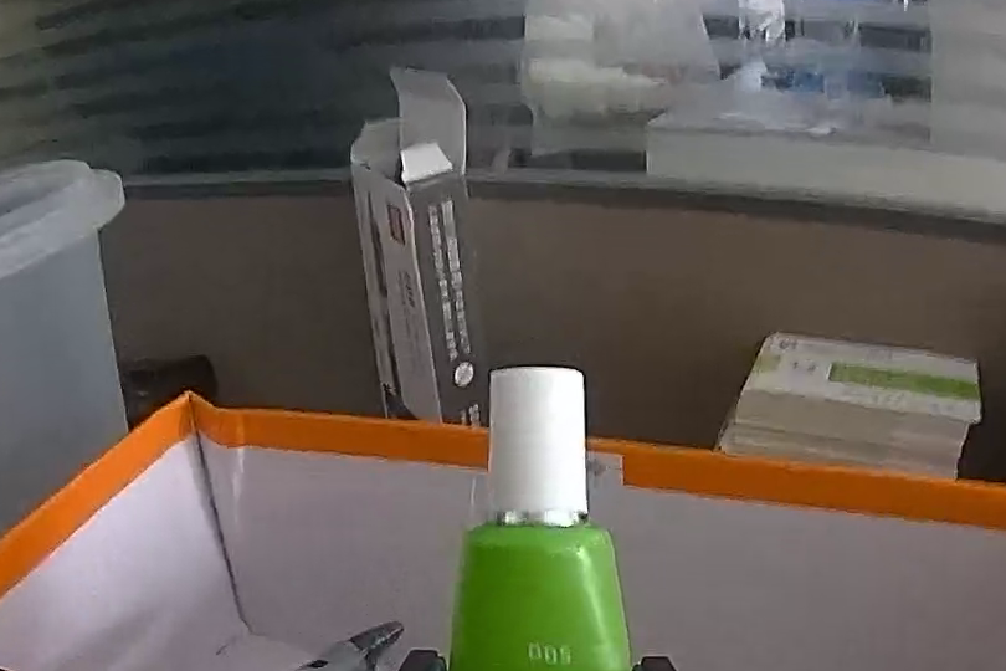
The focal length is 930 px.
From one end to the other, the white cap is roughly 22 mm.
The z-distance from the camera to the white cap is 136 mm.
The estimated width of the white cap is 14 mm.
